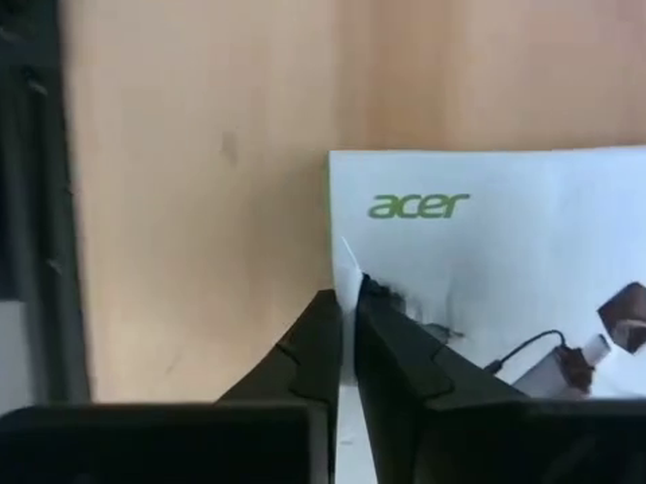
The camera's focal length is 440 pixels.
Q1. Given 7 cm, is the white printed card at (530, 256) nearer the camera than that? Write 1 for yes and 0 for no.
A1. 0

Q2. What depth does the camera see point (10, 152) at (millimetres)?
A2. About 116 mm.

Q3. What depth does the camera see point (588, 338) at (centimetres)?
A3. About 11.4 cm.

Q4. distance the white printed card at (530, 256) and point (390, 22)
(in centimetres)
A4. About 6.5 cm.

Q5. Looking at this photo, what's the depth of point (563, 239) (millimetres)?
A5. About 108 mm.

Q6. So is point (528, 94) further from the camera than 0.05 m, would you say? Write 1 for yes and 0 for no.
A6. 1

